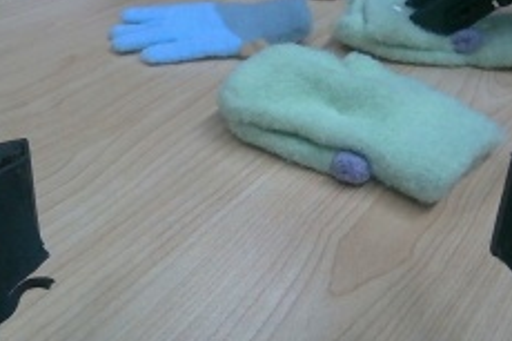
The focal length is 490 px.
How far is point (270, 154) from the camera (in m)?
0.218
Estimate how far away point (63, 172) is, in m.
0.213
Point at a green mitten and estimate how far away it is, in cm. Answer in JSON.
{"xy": [499, 43], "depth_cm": 27.0}
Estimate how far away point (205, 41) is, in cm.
30.4
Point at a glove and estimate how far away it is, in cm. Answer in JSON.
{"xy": [179, 32], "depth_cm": 31.5}
